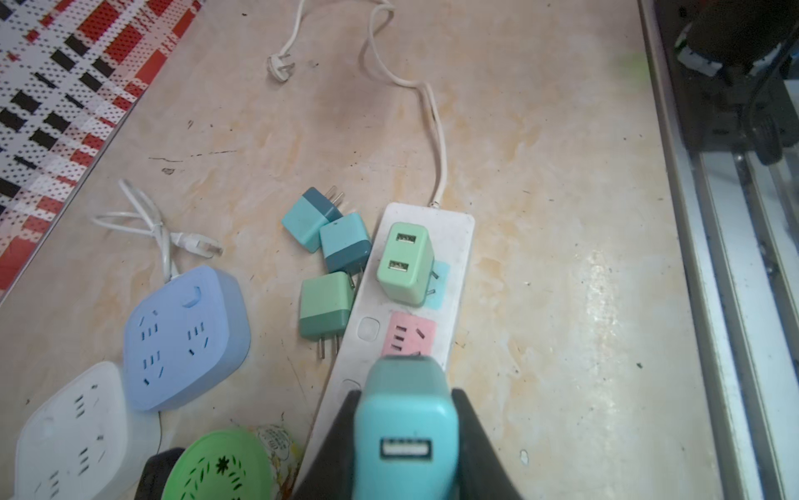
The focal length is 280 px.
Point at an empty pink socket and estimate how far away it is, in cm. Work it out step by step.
Position in the image: (411, 340)
Edge pixels: (385, 332), (433, 345)
Size in pixels = √((433 - 385)² + (345 - 332)²) = 50 px
Physical size ≈ 3.5 cm
Distance = focal length · physical size / size in pixels = 280 · 3.5 / 50 = 19.6 cm
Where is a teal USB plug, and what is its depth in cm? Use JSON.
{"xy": [404, 424], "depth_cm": 6.7}
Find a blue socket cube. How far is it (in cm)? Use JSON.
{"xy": [185, 338], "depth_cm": 23.5}
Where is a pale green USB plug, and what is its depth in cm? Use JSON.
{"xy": [404, 263], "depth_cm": 17.2}
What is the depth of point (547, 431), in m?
0.188
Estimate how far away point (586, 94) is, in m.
0.282
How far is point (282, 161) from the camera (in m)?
0.334
